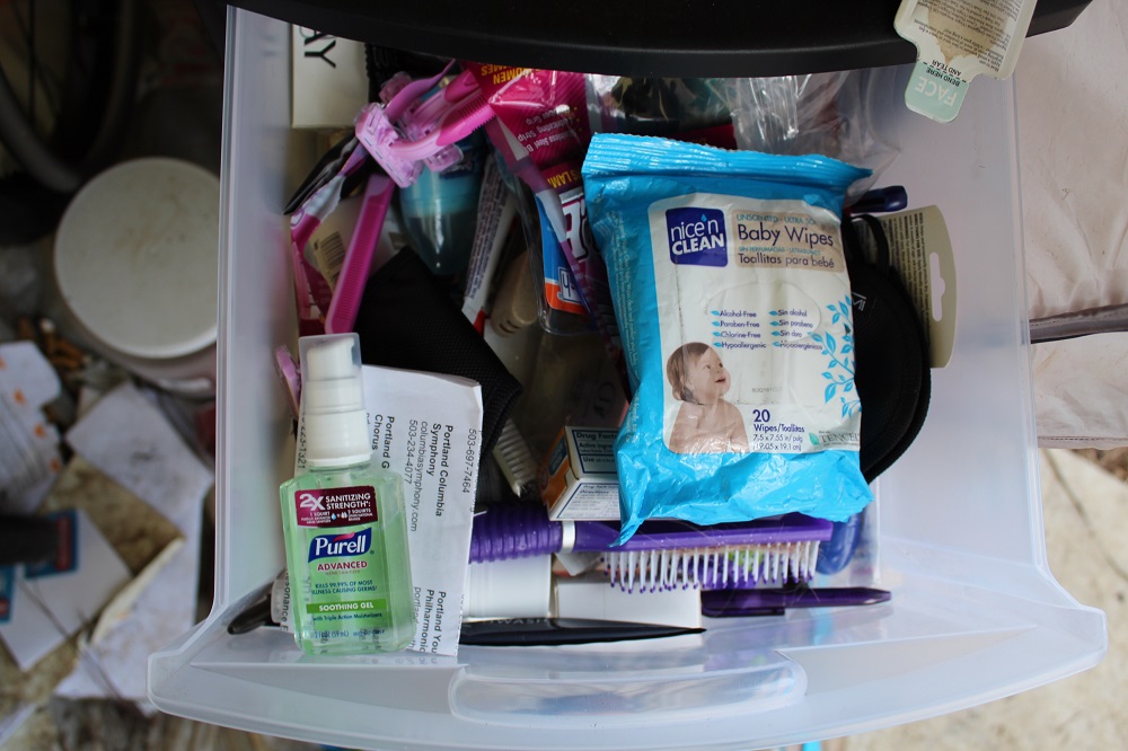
- What's the z-distance of the purell hand sanitizer bottle from the camera? Give it in meters.
= 0.390
- Depth estimate for the blue plastic wipes packaging, please. Give it in meters.
= 0.399
- The black fabric pouch @ (886,352) is how far from the purell hand sanitizer bottle @ (343,517)? Give it in meters.
= 0.230
- Order the spot at pixel (501,126) and the spot at pixel (375,0) by distance to the camera: which is closest?
= spot at pixel (375,0)
- Give me the depth of the black fabric pouch @ (886,352). Give it in meters.
= 0.430
- how far apart the blue plastic wipes packaging @ (729,330) and the spot at pixel (501,126)
Give it in meters.
= 0.127
- So how far away from us is the spot at pixel (783,580) in this picture? Give it in meters.
= 0.472
